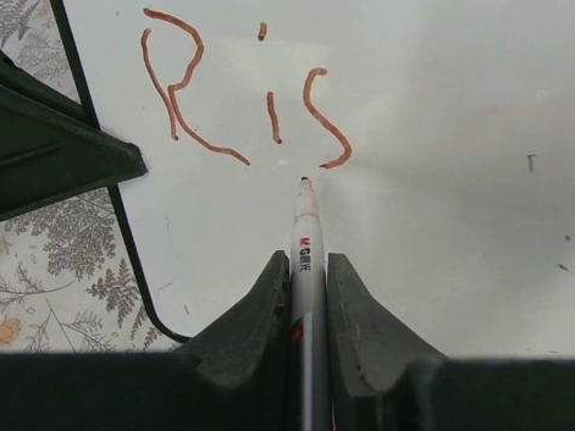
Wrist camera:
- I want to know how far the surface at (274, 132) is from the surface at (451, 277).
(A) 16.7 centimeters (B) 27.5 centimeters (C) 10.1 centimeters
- (C) 10.1 centimeters
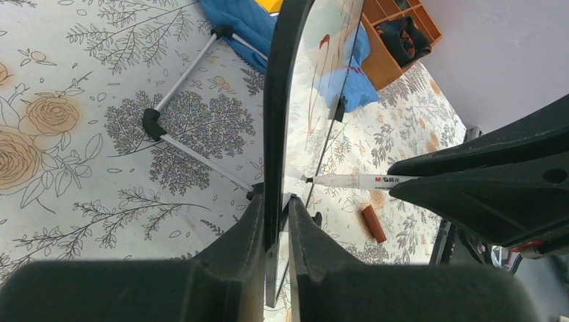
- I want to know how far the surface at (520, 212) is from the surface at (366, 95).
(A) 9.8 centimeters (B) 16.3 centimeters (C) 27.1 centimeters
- (C) 27.1 centimeters
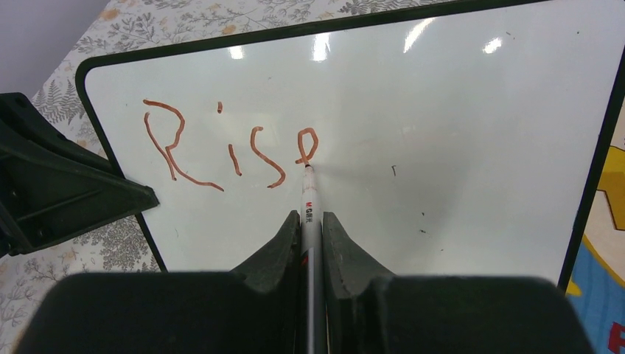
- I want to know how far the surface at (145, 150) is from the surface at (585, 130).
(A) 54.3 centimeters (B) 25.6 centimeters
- (B) 25.6 centimeters
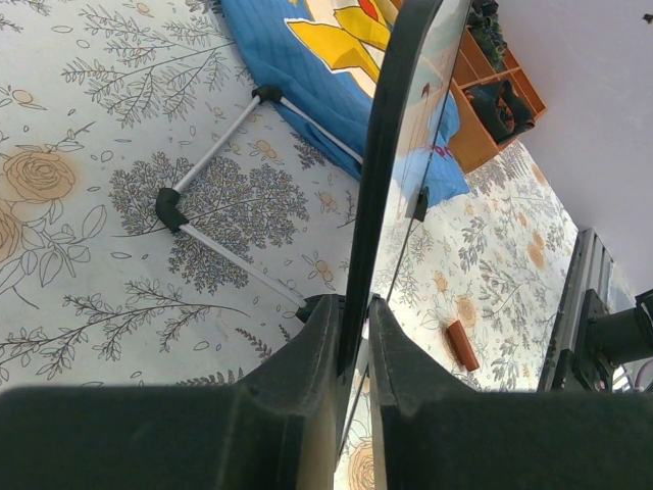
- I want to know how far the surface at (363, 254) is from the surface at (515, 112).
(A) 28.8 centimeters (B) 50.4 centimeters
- (B) 50.4 centimeters
